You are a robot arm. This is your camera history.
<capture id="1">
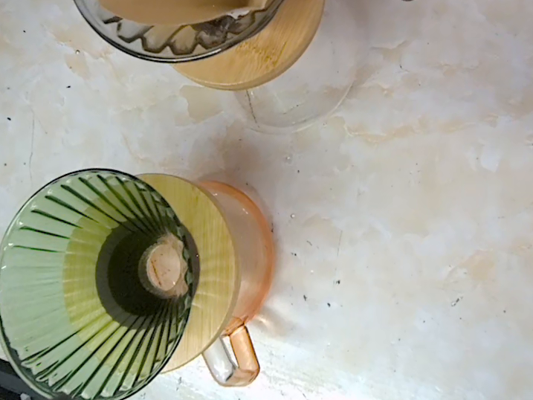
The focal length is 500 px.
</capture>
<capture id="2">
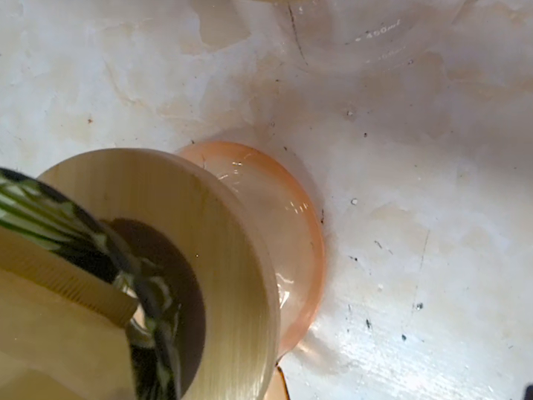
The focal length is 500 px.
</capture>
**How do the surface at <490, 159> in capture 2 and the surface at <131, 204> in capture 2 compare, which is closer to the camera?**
The surface at <131, 204> in capture 2

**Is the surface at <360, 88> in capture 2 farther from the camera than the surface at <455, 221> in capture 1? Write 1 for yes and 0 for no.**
0

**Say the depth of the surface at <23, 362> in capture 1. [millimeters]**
249 millimeters

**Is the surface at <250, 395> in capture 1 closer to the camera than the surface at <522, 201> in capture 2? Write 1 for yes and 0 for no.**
0

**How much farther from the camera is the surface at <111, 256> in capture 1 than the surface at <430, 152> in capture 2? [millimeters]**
70 millimeters

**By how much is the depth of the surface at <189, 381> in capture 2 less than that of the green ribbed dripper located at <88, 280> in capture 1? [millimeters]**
129 millimeters

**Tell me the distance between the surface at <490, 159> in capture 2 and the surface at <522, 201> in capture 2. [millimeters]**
23 millimeters

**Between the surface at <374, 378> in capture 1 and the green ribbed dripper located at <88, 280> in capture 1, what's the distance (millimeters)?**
194 millimeters

